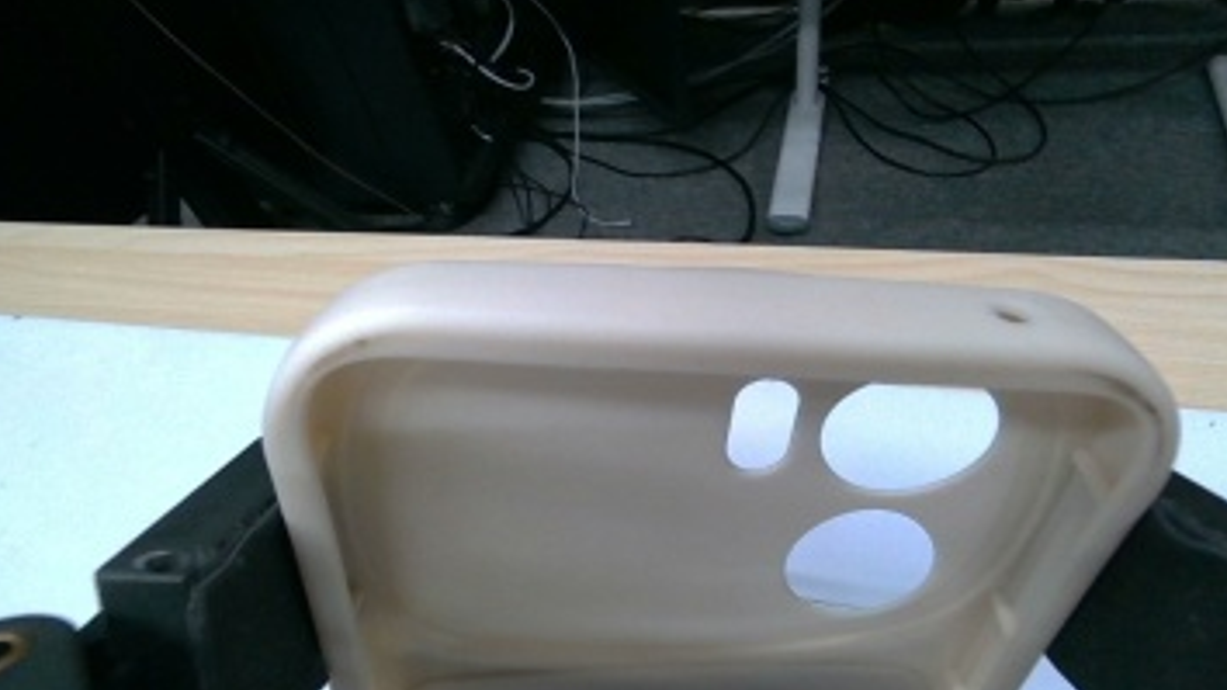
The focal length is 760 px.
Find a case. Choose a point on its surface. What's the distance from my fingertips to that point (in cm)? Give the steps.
Where the fingertips would meet: at (665, 435), depth ≈ 11.2 cm
Case: at (712, 511), depth ≈ 7.7 cm
Ahead = object depth − fingertip depth = 7.7 − 11.2 = -3.5 cm
Right of the fingertips ≈ 0.2 cm
Down from the fingertips ≈ 0.6 cm
Distance = √(ahead² + right² + down²) = √((-3.5)² + 0.2² + 0.6²) = 3.6 cm
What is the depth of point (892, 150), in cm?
135.9
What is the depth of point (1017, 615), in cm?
8.1
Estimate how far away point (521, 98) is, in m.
1.480
